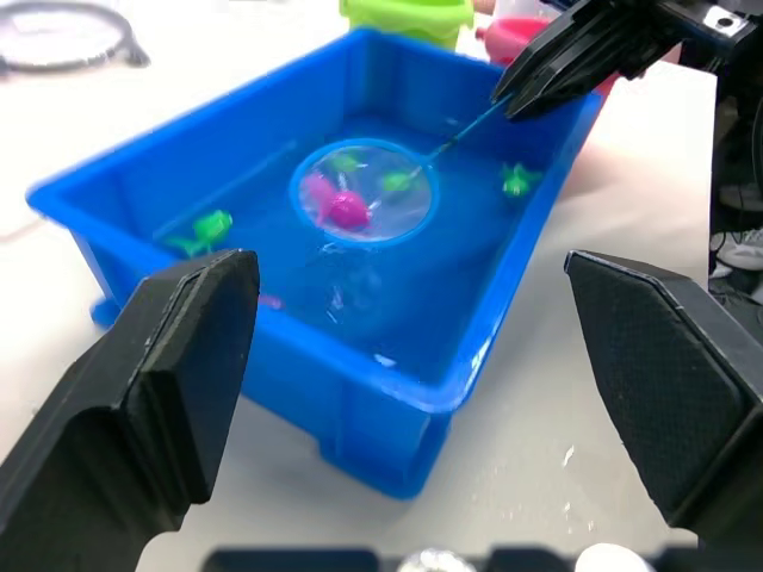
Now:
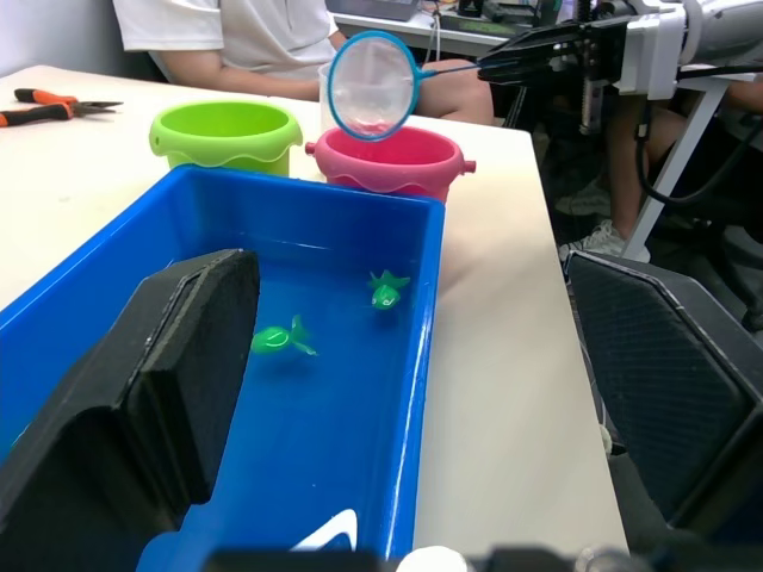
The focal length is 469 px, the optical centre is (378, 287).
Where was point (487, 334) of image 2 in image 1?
hidden
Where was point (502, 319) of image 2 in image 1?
hidden
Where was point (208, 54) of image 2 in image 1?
out of view
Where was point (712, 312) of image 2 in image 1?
on the gripper
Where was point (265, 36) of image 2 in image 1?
out of view
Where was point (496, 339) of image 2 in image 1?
hidden
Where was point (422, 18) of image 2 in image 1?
out of view
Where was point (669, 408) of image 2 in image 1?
on the gripper
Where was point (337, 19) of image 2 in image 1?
out of view
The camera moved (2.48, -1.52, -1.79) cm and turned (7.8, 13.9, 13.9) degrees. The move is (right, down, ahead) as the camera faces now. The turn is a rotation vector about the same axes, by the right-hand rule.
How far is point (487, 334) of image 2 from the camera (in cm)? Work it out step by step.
Same point in image 1: hidden, so can't triangulate
Estimated depth ≈ 32.9 cm
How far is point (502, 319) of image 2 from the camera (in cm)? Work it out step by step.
Same point in image 1: hidden, so can't triangulate
Estimated depth ≈ 34.5 cm
